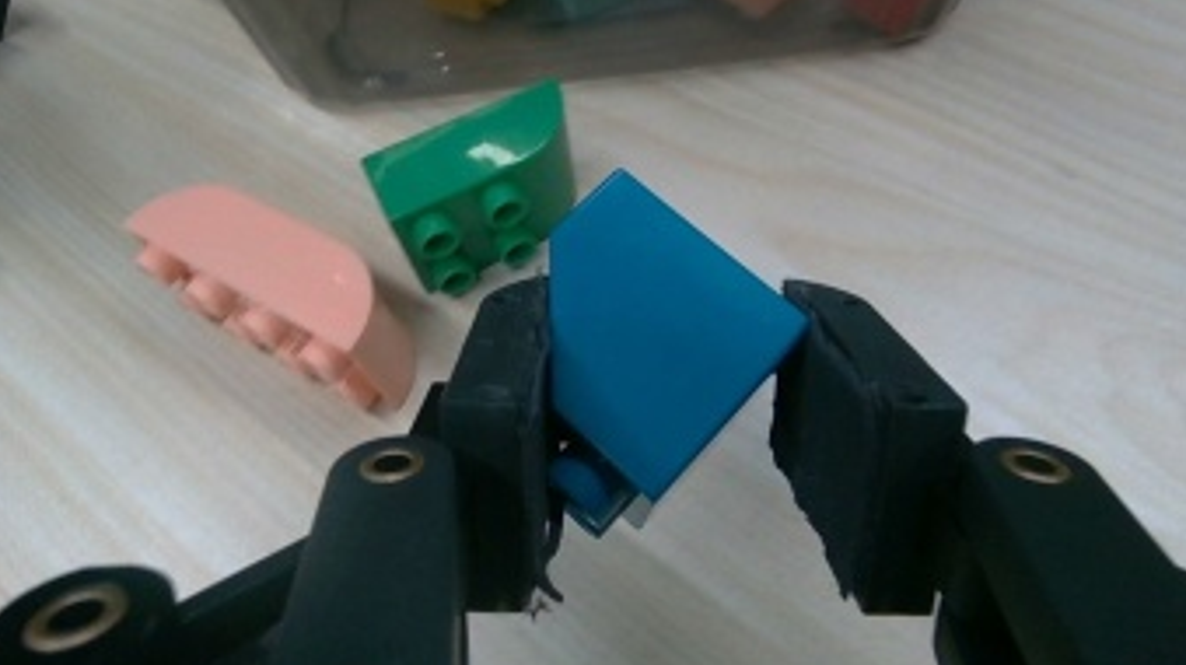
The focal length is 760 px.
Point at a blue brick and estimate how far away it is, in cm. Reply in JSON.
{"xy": [673, 330], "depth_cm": 8.8}
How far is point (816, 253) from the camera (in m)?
0.184
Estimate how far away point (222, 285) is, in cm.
15.5
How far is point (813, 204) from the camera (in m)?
0.190
